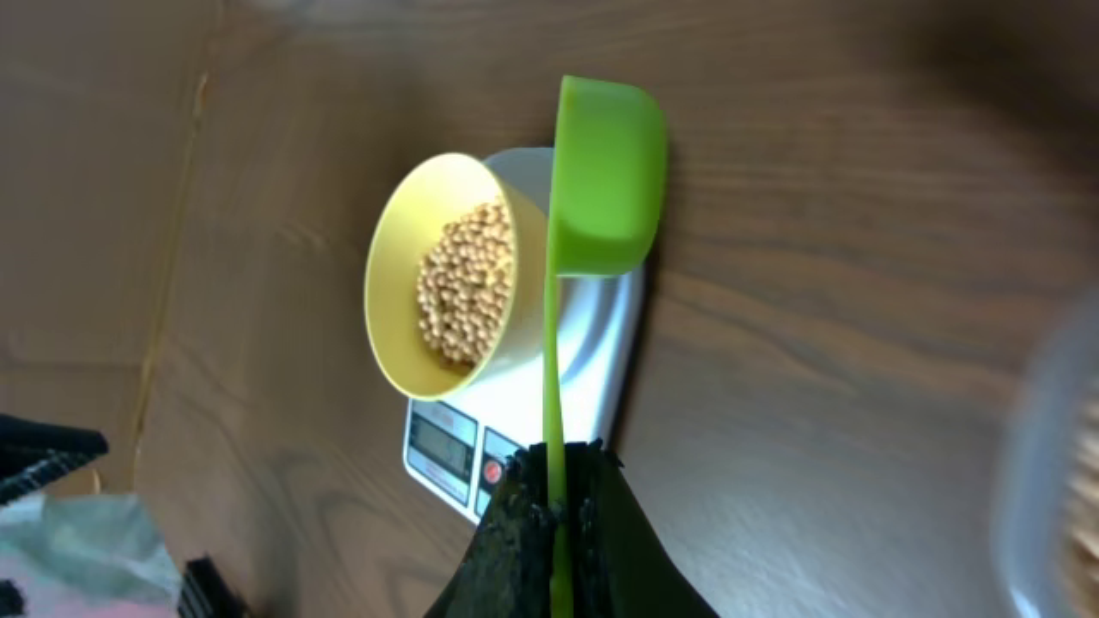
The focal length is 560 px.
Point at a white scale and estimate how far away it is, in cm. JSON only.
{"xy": [467, 430], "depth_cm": 33.4}
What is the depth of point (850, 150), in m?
0.228
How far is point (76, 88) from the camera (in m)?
0.749
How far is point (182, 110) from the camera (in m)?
0.839
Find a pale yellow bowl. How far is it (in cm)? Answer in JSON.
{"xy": [452, 182], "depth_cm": 28.9}
